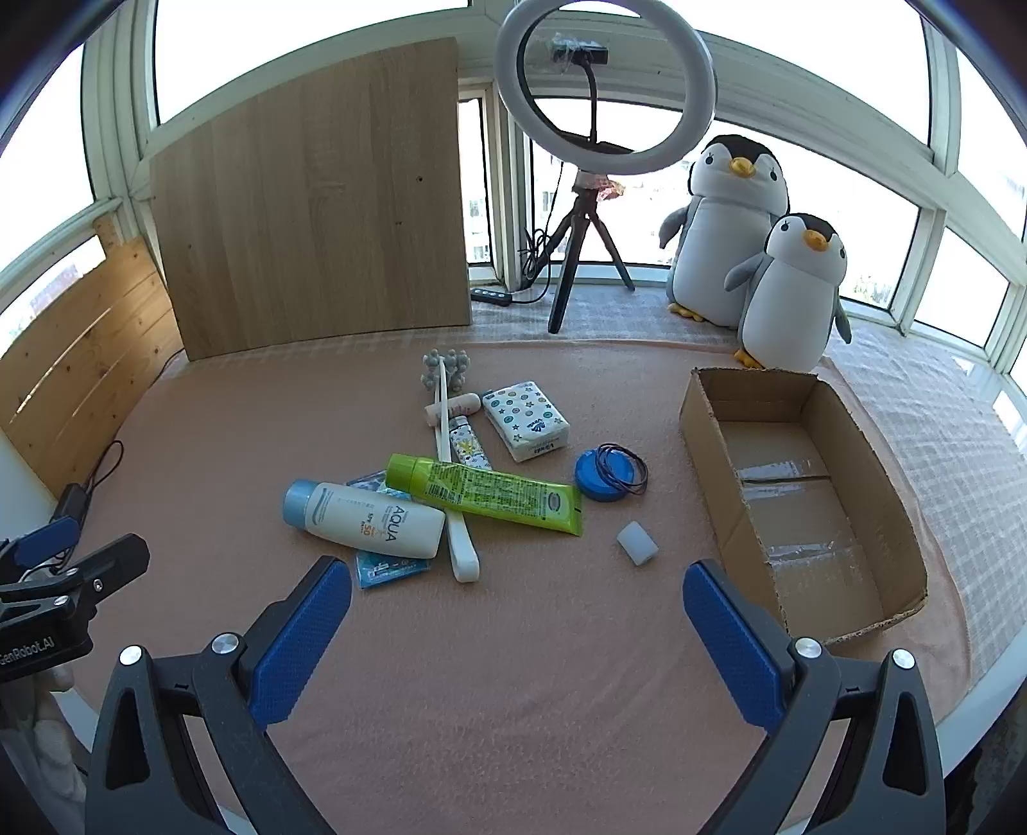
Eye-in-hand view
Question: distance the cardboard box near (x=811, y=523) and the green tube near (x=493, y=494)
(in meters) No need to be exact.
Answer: About 0.28 m, straight-line.

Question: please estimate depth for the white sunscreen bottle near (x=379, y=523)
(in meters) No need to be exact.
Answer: That's 0.27 m.

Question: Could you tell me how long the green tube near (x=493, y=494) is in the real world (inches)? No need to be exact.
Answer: around 6 in

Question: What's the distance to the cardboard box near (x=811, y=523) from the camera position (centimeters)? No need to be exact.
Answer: Close to 28 cm.

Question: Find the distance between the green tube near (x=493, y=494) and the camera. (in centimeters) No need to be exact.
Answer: It's roughly 30 cm from the lens.

